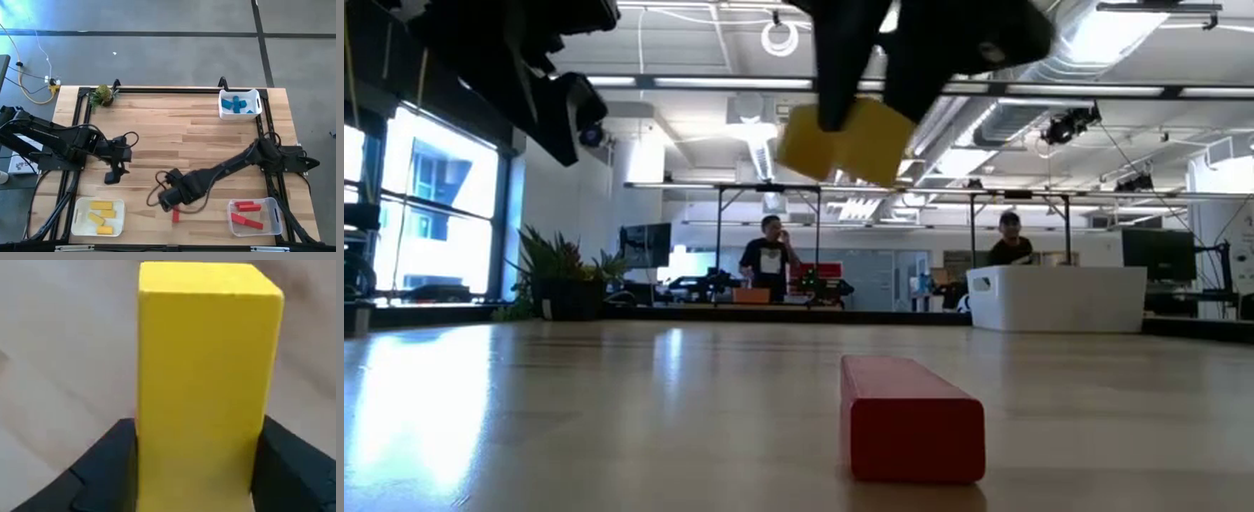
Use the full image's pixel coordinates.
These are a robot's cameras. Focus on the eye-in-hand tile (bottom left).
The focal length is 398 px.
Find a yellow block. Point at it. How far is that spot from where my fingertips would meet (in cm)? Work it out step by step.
Where the fingertips would meet: at (189, 434), depth: about 10.9 cm
Yellow block: at (208, 354), depth: about 8.2 cm
Forward = object depth - fingertip depth = 8.2 - 10.9 = -2.7 cm
Right of the fingertips: about 0.1 cm
Down from the fingertips: about -2.1 cm
Straight-line distance = sqrt(forward^2 + right^2 + down^2) = sqrt((-2.7)^2 + 0.1^2 + (-2.1)^2) = 3.4 cm
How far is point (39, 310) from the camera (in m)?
0.211
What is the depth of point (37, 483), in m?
0.227
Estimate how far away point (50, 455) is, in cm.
22.3
